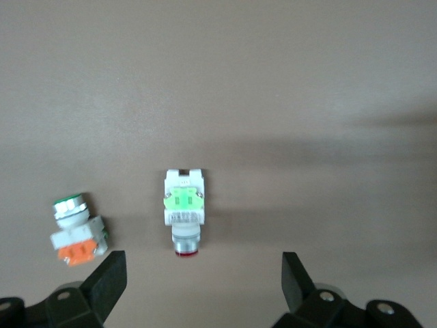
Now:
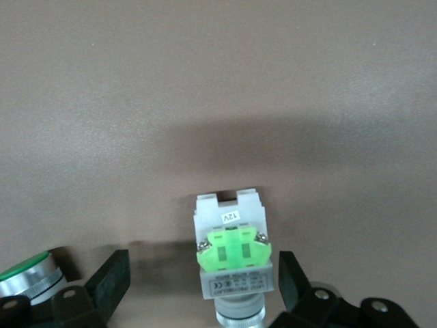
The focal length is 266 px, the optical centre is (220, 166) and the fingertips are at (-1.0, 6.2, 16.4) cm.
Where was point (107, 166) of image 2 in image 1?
[119, 148]
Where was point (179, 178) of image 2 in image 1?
[159, 159]
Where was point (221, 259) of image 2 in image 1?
[176, 203]
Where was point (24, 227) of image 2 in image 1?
[66, 178]
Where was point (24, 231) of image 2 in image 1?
[66, 180]
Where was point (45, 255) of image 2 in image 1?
[78, 194]
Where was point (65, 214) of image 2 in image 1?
[91, 173]
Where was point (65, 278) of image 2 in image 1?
[88, 209]
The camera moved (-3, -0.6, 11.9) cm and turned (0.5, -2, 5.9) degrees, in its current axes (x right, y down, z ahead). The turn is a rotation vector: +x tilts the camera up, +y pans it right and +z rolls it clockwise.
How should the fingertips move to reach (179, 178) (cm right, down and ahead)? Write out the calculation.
In image 1: (159, 159)
Lens distortion: small
Without the rotation = (159, 159) rotated by (-0.5, 2, -5.9) degrees = (168, 167)
Parallax in x = 168 - 179 = -11 px
Pixels from centre = 168 - 220 = -52 px
Depth = (focal length · move right - pixels from centre · move ahead) / parallax = (266 · (-3) - (-52) · 11.9) / (-11) = (-798 - (-618.8)) / (-11) = -179.2 / (-11) = 16.3 cm
Right of the camera = (x - centre x) · depth / focal length = (179 - 220) · 16.3 / 266 = -2.5 cm
Down from the camera = (y - centre y) · depth / focal length = (178 - 166) · 16.3 / 266 = 0.7 cm
From the fingertips = (right, down, depth) - fingertips = (-2.5, 0.7, 16.3) - (-1.0, 6.2, 16.4) = (-1.5, -5.5, -0.1) cm
Between the fingers? no
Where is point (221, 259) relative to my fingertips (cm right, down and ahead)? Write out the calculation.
In image 1: (176, 203)
Lens distortion: small
Without the rotation = (176, 203) rotated by (-0.5, 2, -5.9) degrees = (190, 209)
Parallax in y = 209 - 259 = -50 px
Pixels from centre = 209 - 166 = 43 px
Depth = (focal length · move down - pixels from centre · move ahead) / parallax = (266 · (-0.6) - 43 · 11.9) / (-50) = (-159.6 - 511.7) / (-50) = -671.3 / (-50) = 13.4 cm
Right of the camera = (x - centre x) · depth / focal length = (221 - 220) · 13.4 / 266 = 0.1 cm
Down from the camera = (y - centre y) · depth / focal length = (259 - 166) · 13.4 / 266 = 4.7 cm
From the fingertips = (right, down, depth) - fingertips = (0.1, 4.7, 13.4) - (-1.0, 6.2, 16.4) = (1.1, -1.5, -3.0) cm
Between the fingers? maybe
